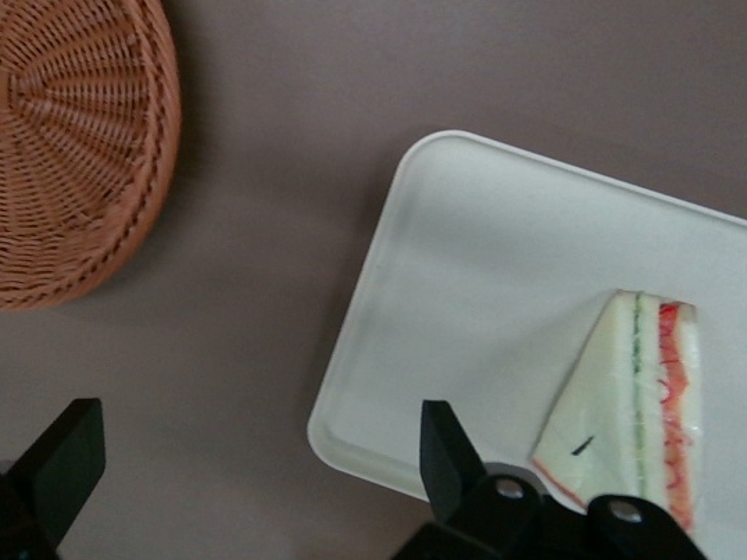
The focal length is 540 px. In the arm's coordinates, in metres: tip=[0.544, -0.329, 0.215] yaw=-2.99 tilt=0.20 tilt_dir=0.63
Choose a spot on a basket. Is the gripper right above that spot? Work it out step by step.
Basket: at (20, 84)
Going straight down, the gripper lands at: (341, 231)
Gap right in the image ≈ -0.215 m
Gap up in the image ≈ 0.102 m
Image right, in the arm's axes = (cos(yaw), sin(yaw)) = (cos(-2.99), sin(-2.99)) = (-0.989, -0.151)
Image up, in the arm's axes = (-sin(yaw), cos(yaw)) = (0.151, -0.989)
Move = gap right * image right + gap up * image up = -0.215 * (-0.989, -0.151) + 0.102 * (0.151, -0.989) = (0.228, -0.068) m
New position = tip + move = (0.544, -0.329) + (0.228, -0.068) = (0.772, -0.397) m
Length of the move = sqrt(0.228^2 + (-0.068)^2) = 0.238 m
Lined up (within 0.02 m)? 0.238 >= 0.02, so no
